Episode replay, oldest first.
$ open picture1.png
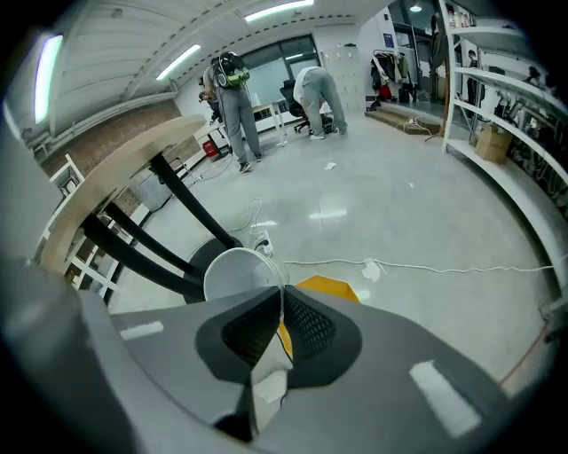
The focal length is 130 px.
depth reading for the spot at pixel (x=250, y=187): 144 centimetres
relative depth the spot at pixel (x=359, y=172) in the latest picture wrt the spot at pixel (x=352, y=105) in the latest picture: -160 centimetres
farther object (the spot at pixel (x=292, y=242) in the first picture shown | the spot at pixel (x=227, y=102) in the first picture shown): The spot at pixel (x=227, y=102) in the first picture shown
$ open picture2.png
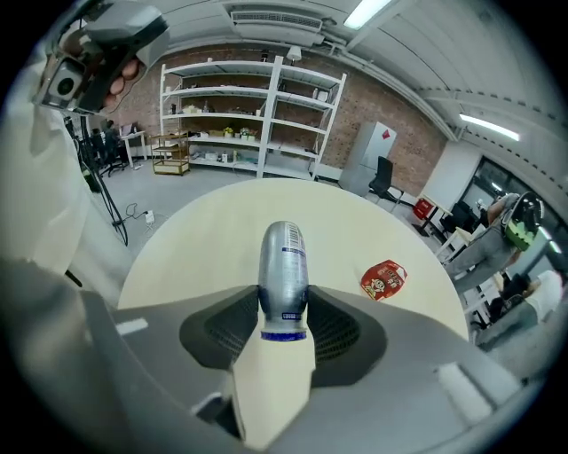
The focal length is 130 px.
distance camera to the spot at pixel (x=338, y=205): 51 centimetres
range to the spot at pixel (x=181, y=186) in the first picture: 57 centimetres
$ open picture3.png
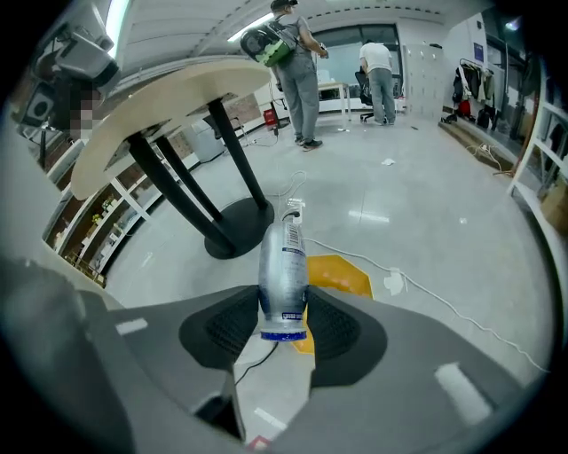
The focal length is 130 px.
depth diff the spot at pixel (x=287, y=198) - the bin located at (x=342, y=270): 66 centimetres
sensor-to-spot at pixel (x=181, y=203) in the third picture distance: 48 centimetres
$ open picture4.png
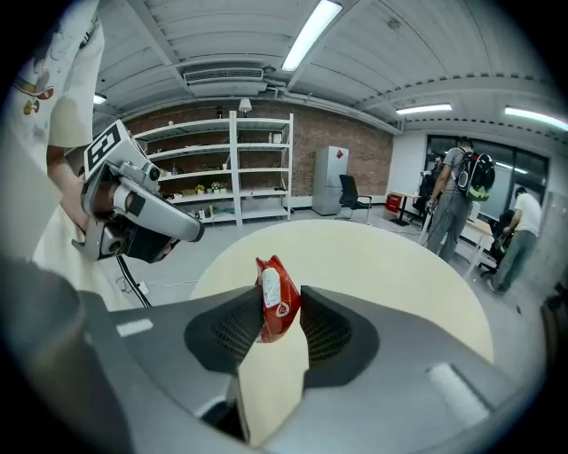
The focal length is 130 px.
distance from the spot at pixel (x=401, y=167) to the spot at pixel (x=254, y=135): 453 centimetres
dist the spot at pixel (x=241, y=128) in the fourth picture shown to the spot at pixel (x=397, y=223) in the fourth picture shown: 401 centimetres
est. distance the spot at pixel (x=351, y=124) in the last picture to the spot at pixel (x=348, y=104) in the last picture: 56 centimetres
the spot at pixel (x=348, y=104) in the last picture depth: 263 centimetres
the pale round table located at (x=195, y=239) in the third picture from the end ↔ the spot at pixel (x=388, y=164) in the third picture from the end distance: 242 centimetres
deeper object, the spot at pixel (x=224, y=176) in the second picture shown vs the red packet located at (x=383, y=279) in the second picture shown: The spot at pixel (x=224, y=176) in the second picture shown
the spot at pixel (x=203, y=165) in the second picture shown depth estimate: 237 centimetres
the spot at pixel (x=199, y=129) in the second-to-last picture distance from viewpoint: 220 centimetres
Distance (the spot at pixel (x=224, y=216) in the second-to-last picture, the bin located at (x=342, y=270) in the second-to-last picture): 97 centimetres
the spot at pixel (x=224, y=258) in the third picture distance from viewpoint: 76 centimetres
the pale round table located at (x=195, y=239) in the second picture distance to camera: 25 centimetres
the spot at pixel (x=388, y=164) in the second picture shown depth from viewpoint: 165 centimetres
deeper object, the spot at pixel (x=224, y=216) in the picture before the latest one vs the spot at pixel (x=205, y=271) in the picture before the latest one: The spot at pixel (x=224, y=216) in the picture before the latest one
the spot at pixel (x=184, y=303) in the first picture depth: 69 centimetres
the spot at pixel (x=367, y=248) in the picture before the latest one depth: 57 centimetres
